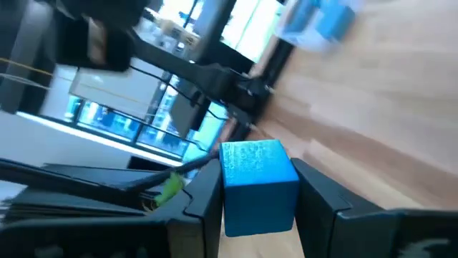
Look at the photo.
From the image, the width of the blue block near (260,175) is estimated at 2.7 centimeters.
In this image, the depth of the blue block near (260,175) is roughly 8.9 centimeters.
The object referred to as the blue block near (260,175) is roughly 3.9 centimeters long.
